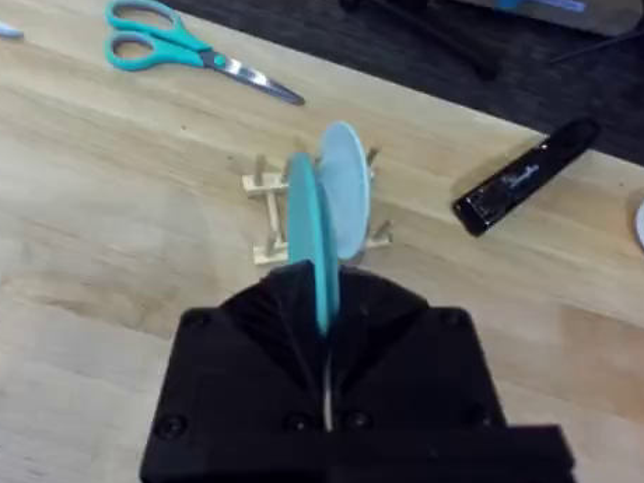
### The dish rack seen at (275, 213) or the pale blue plate seen at (347, 185): which one is nearer the camera?
The pale blue plate

### Distance of the teal-handled scissors seen at (182, 41) relative to the black stapler seen at (522, 174)? Answer in millimetres. No need to be exact. Don't use digits.
Three hundred forty-eight millimetres

### Can u tell how long the black stapler seen at (522, 174) is
Answer in millimetres. No need to be exact. Don't use digits.
One hundred eighty millimetres

